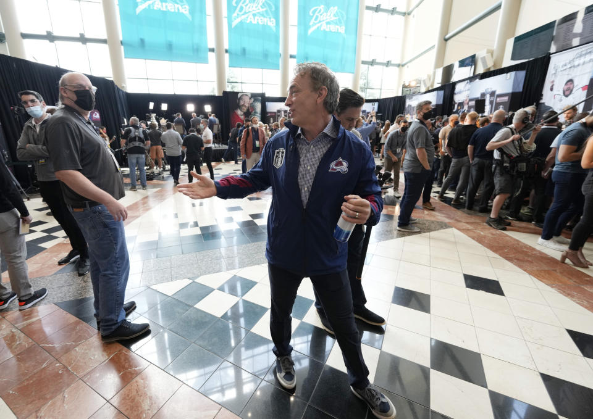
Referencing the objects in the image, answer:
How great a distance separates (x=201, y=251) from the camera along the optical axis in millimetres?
3113

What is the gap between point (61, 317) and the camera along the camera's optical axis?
1972 millimetres

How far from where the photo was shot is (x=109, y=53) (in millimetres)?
13211

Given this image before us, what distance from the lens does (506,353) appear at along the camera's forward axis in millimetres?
1692

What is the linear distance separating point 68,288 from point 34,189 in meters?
5.69

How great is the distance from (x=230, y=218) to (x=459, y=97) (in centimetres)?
1096

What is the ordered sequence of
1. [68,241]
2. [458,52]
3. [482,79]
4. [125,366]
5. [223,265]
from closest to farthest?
[125,366] → [223,265] → [68,241] → [482,79] → [458,52]

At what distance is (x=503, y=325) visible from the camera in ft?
6.37

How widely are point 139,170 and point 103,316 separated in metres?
5.26

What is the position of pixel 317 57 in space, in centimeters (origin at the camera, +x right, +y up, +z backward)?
(122, 870, -1463)

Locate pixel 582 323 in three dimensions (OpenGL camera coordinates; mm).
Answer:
(2210, -882, -1973)

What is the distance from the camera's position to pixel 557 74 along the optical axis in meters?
6.40

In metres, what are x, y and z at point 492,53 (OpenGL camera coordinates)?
(7.34, 5.85, -9.57)

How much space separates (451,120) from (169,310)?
6383 millimetres

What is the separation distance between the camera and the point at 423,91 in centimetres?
1424

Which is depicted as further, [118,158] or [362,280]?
[118,158]

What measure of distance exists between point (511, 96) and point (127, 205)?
10.6m

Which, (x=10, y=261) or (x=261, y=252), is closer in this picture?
(x=10, y=261)

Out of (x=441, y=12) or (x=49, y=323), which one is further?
(x=441, y=12)

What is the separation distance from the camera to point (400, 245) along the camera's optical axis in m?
3.28

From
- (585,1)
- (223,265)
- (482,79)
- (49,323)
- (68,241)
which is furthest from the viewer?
(482,79)

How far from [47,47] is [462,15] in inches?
809

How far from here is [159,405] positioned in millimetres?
1347
